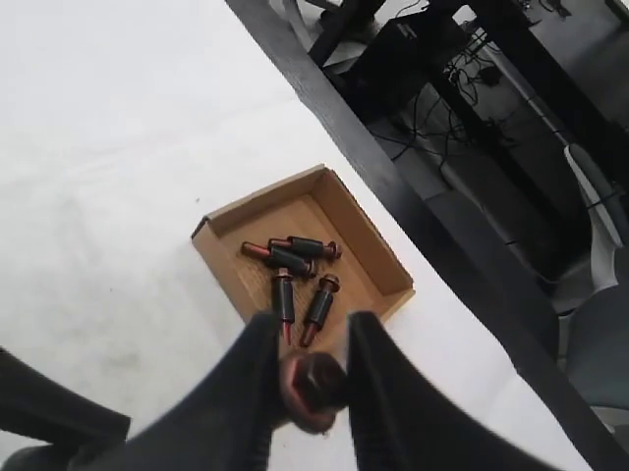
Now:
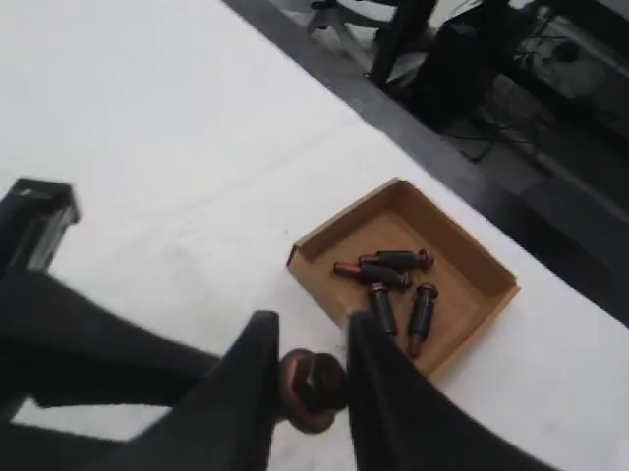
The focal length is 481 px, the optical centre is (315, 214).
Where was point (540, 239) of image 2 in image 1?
[439, 249]
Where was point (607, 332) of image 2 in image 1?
[482, 344]
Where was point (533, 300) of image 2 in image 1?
[424, 306]
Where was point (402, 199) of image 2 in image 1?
[323, 187]
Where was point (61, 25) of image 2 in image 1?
out of view
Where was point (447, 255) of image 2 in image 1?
[355, 251]
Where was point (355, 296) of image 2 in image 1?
[258, 280]
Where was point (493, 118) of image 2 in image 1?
[414, 123]
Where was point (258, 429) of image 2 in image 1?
on the gripper
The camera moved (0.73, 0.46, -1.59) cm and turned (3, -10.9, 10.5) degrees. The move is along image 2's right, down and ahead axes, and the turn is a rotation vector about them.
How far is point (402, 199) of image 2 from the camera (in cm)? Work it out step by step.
In image 1: (323, 187)
Lens distortion: small
Corrected for the turn = (323, 187) rotated by (-3, 10.9, -10.5) degrees = (412, 202)
Shift in x = 412 - 402 = 10 px
Pixels from centre = 412 - 315 = 97 px
Depth = (focal length * move right - pixels from centre * move ahead) / shift = (481 * 0.73 - 97 * (-1.59)) / 10 = (351.13 - (-154.23)) / 10 = 505.36 / 10 = 50.5 cm
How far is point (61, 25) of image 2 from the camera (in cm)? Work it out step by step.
In image 1: out of view, so can't triangulate
Estimated depth ~ 55.1 cm
